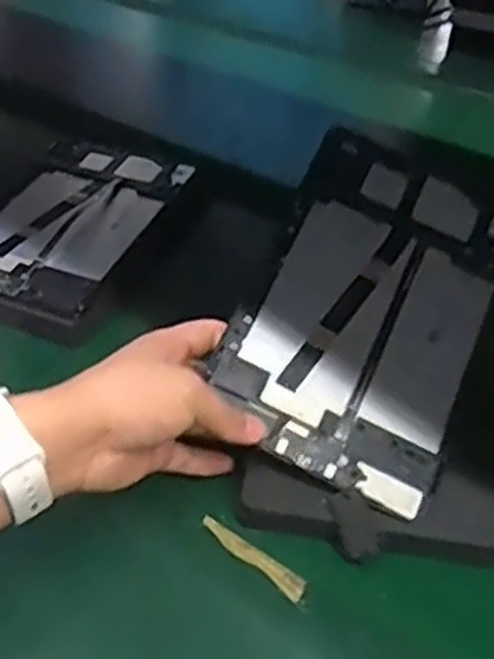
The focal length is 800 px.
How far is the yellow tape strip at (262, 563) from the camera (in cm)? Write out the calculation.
Edges: (204, 516), (303, 595)
Real span ≈ 7.4 cm
Span in pixels = √((303 − 204)² + (595 − 516)²) = 127 px
Distance = focal length × real span / span in pixels = 800 × 7.4 / 127 = 46.6 cm
